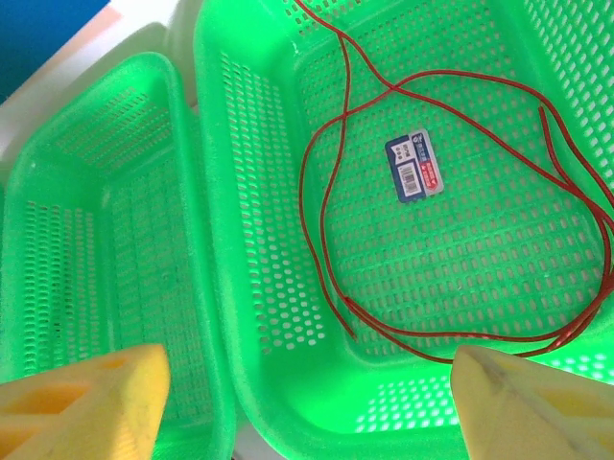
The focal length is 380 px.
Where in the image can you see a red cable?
(326, 205)

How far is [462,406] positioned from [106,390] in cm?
7.8

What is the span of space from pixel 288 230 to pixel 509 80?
199 millimetres

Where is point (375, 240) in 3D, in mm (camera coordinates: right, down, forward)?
(56, 8, 300)

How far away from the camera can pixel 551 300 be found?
23.8 centimetres

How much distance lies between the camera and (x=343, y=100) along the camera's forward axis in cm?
33.6

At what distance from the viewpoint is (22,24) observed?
327mm

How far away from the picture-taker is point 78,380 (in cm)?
7.2

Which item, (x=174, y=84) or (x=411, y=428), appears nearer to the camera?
(x=411, y=428)

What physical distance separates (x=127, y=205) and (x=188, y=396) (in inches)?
9.33

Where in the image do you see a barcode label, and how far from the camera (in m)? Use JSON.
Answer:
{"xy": [414, 166], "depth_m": 0.295}

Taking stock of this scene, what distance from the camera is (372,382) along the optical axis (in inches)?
10.77

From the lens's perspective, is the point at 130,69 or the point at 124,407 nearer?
the point at 124,407

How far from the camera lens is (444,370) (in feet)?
0.849

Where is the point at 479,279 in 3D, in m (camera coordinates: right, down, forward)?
(0.121, 0.034, 0.261)

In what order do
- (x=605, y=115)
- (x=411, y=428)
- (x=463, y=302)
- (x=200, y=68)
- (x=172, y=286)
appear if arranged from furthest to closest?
(x=172, y=286) → (x=200, y=68) → (x=463, y=302) → (x=605, y=115) → (x=411, y=428)

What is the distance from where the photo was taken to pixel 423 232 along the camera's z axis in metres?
0.284

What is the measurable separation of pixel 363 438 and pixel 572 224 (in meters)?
0.185

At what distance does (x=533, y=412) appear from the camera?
0.063 meters
